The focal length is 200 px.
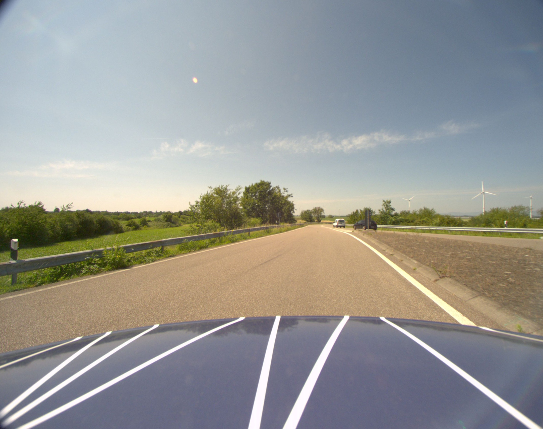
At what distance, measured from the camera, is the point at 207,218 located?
2074 centimetres

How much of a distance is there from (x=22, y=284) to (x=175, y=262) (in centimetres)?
355

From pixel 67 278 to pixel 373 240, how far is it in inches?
491

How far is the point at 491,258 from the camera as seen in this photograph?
6049 mm

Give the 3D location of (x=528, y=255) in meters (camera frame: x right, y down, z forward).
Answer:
(8.22, 1.30, 6.17)

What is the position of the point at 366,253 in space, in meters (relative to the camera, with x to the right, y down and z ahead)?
(3.95, 1.62, 8.22)

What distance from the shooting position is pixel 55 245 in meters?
41.7

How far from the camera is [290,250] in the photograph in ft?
31.0

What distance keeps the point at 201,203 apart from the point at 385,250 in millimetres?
17925

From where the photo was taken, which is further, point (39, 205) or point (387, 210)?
point (39, 205)

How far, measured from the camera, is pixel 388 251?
26.5 ft

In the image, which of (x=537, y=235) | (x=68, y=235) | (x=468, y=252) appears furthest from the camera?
(x=68, y=235)

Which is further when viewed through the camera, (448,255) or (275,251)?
(275,251)

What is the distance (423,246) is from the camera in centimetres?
865

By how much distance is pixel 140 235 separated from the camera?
60.1 meters

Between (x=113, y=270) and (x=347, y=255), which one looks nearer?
(x=113, y=270)

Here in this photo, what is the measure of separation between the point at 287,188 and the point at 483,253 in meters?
33.8

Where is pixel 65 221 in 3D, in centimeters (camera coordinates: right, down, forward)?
(-4797, 165, 4926)

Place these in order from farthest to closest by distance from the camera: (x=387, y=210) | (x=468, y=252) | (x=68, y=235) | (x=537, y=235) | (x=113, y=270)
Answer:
(x=68, y=235), (x=387, y=210), (x=537, y=235), (x=468, y=252), (x=113, y=270)

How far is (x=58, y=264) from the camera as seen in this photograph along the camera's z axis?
5677mm

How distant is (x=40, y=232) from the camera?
141 feet

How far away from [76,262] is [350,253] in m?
9.20

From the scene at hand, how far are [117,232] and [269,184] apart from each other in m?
61.7
